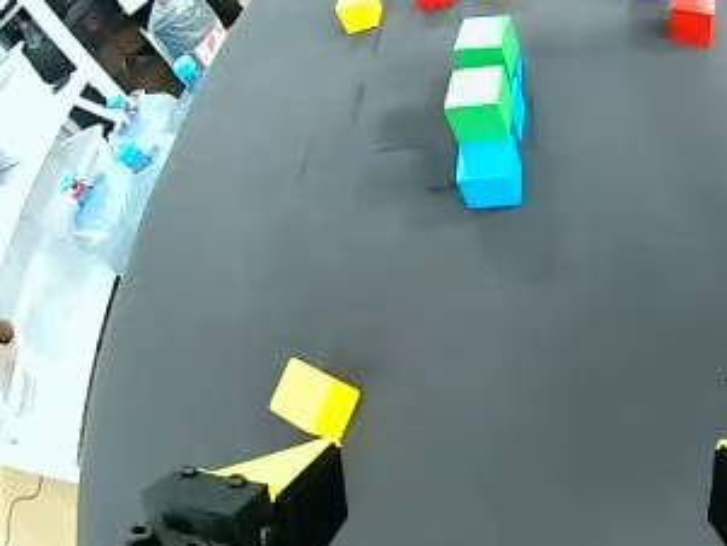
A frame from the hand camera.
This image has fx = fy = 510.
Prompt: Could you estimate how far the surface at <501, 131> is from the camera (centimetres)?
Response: 25.2 centimetres

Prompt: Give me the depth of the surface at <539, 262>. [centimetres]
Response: 25.6 centimetres

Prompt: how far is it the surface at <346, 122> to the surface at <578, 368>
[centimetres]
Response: 24.6 centimetres

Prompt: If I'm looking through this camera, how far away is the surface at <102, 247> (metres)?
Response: 1.282 metres

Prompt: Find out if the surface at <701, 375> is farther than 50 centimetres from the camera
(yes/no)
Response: No

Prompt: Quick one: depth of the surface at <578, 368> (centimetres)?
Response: 22.3 centimetres

